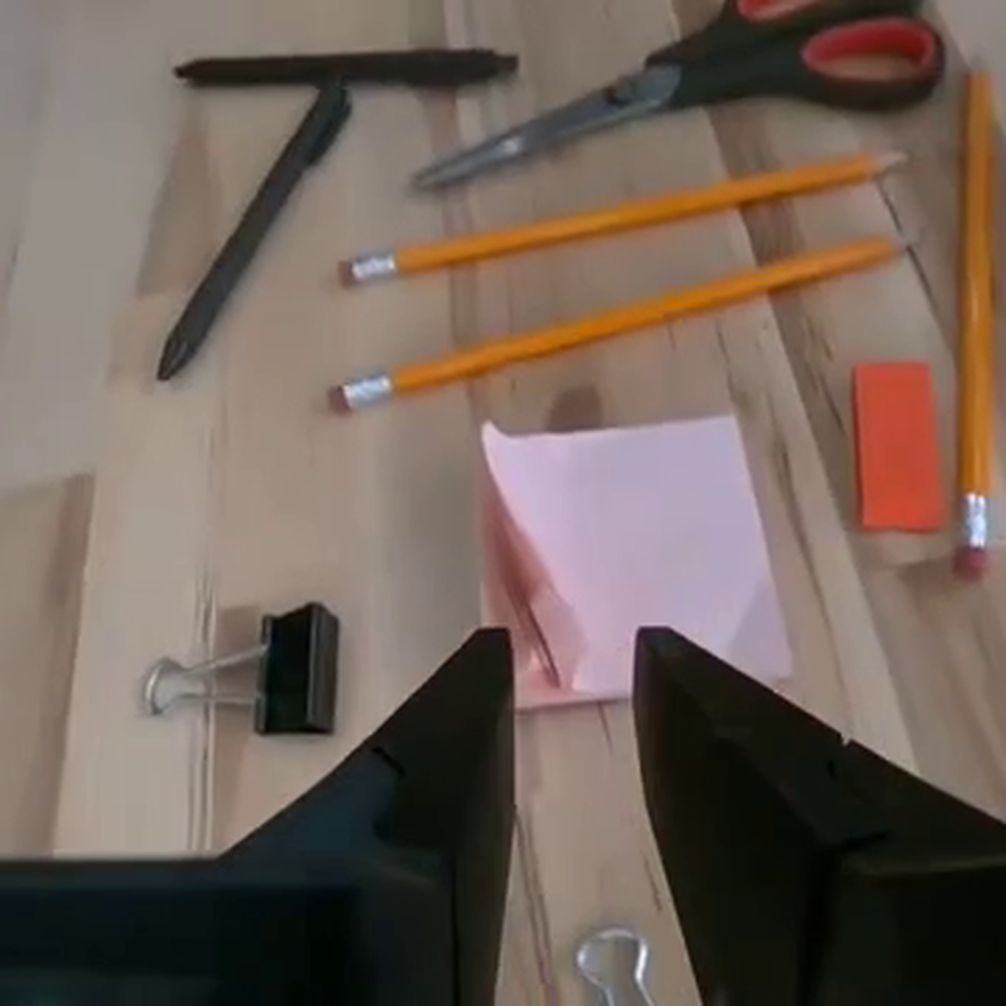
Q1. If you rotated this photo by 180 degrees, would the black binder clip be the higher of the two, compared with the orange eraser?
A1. yes

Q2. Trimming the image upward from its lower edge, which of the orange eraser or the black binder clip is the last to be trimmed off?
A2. the orange eraser

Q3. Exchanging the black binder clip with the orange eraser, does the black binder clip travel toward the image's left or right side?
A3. right

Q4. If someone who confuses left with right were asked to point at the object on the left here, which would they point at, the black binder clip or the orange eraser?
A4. the orange eraser

